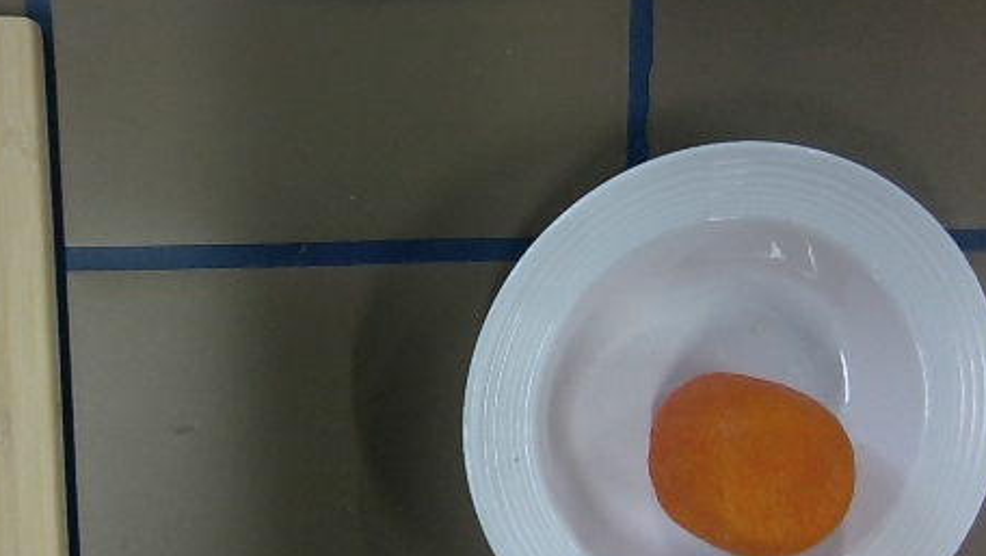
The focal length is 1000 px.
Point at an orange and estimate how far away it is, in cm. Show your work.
Pixel: (751, 461)
Opposite edges: (730, 551), (772, 383)
Apparent size = sqrt((772 - 730)**2 + (551 - 383)**2) = 173 px
Real size ~ 6.5 cm
Depth = focal length * real size / apparent size = 1000 * 6.5 / 173 = 37.6 cm
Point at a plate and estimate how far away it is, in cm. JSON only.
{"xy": [762, 258], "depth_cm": 41.0}
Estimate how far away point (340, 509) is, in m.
0.428
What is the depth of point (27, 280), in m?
0.398
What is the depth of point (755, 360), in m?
0.428
